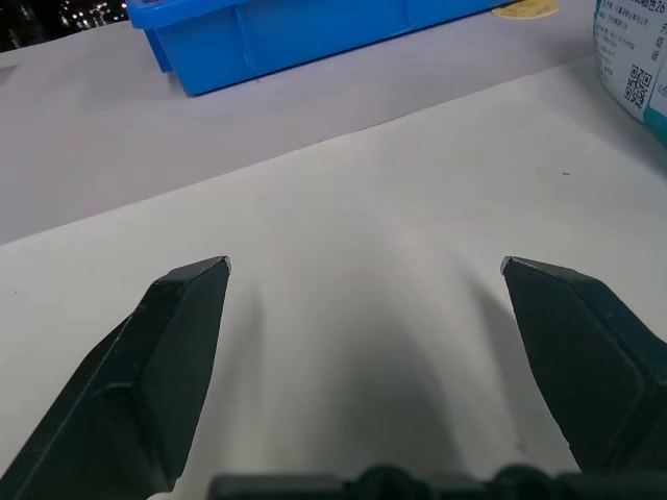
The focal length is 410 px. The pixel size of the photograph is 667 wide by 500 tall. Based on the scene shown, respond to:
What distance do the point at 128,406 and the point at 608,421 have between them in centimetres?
7.5

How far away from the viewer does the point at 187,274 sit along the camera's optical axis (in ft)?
0.270

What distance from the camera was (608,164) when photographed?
0.159 metres

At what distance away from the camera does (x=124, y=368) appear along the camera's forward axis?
0.061 meters

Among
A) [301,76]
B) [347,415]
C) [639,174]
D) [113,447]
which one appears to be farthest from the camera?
[301,76]

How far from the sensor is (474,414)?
100 mm

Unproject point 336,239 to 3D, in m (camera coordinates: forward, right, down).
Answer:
(0.150, 0.001, -0.005)

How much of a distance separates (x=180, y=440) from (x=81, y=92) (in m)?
0.317

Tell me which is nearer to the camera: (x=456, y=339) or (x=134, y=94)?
(x=456, y=339)

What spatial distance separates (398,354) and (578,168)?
4.24 inches

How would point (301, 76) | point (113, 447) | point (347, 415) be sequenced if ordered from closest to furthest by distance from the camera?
point (113, 447), point (347, 415), point (301, 76)

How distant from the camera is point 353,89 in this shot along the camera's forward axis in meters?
0.232

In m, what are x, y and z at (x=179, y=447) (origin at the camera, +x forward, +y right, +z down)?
(0.071, -0.027, 0.034)

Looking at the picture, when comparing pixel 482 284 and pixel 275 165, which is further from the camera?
pixel 275 165

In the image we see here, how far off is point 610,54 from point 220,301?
0.188 metres

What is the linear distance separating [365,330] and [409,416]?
28 mm

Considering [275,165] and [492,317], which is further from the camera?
[275,165]

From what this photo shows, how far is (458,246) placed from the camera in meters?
0.139

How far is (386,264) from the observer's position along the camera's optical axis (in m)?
0.138

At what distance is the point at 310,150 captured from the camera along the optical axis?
19.3cm

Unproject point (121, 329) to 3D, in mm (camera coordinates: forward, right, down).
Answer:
(69, -36, 13)

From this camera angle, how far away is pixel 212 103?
251 mm

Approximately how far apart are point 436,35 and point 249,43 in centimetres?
12.6
